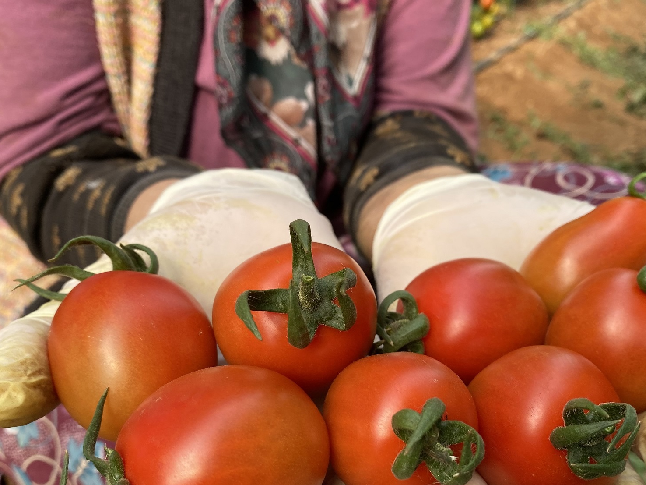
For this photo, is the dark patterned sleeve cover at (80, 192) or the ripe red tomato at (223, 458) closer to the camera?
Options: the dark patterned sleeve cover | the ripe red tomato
the ripe red tomato
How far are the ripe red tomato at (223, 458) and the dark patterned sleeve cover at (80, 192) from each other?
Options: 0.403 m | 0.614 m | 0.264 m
0.264 m
